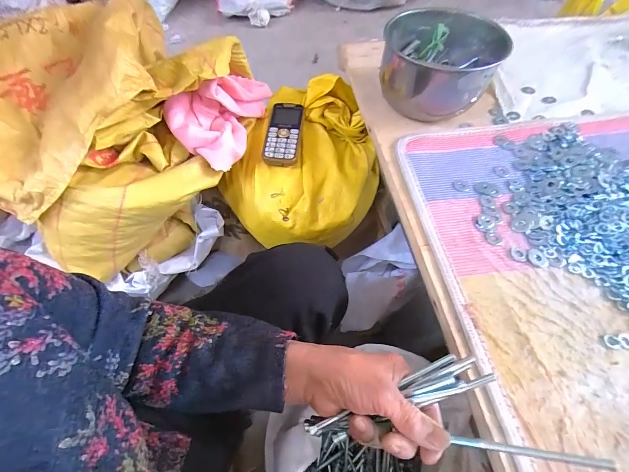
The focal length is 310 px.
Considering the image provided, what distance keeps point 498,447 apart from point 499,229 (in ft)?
0.776

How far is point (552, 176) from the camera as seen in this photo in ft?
1.387

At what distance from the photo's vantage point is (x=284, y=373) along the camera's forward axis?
0.886 feet

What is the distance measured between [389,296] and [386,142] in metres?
0.297

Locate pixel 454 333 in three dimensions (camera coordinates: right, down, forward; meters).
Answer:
(0.139, 0.098, 0.313)

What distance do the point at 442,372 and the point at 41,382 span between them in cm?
29.6

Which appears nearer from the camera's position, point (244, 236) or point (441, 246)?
point (441, 246)

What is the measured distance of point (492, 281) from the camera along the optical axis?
0.340 metres

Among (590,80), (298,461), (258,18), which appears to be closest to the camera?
(298,461)

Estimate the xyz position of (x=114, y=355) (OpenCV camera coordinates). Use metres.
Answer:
(-0.190, 0.113, 0.276)

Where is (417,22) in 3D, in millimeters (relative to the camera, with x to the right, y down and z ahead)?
(163, -343, 514)

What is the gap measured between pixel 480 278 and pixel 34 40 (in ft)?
2.352

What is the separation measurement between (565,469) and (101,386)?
0.376 metres

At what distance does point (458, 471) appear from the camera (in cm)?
38.5

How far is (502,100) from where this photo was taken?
0.531 metres

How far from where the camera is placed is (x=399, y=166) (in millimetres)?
425

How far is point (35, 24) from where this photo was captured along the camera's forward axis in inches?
18.30

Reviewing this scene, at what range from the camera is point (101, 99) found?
0.367m

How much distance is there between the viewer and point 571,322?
32.2 centimetres

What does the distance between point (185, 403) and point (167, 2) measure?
1742 millimetres

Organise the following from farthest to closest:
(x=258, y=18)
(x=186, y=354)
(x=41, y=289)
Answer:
(x=258, y=18) > (x=186, y=354) > (x=41, y=289)

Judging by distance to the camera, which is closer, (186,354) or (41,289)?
(41,289)

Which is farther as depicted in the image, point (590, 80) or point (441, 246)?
point (590, 80)
